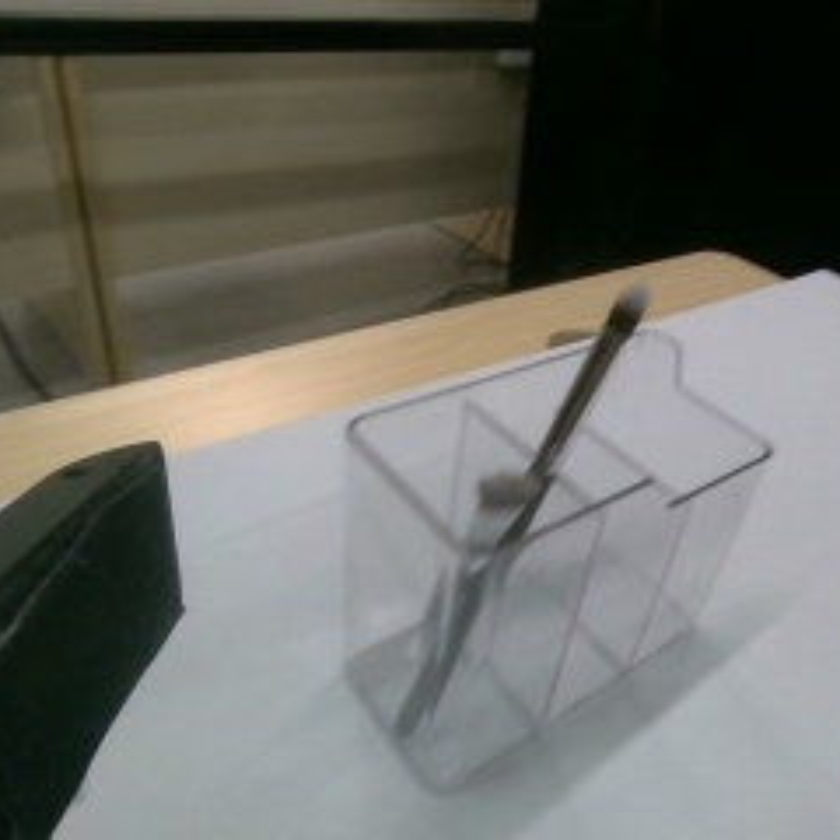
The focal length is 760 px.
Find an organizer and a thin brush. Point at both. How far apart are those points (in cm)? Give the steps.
Organizer: pixel (551, 561), depth ≈ 18.7 cm
Thin brush: pixel (533, 502), depth ≈ 19.7 cm
Offset in the image plane ≈ 1.4 cm
Depth offset = 19.7 - 18.7 = 1.0 cm
Straight-line distance = √(offset in the image plane² + depth offset²) = √(1.4² + 1.0²) = 1.7 cm
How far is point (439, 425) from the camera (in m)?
0.224
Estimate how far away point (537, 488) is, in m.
0.201
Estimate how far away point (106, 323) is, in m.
1.427
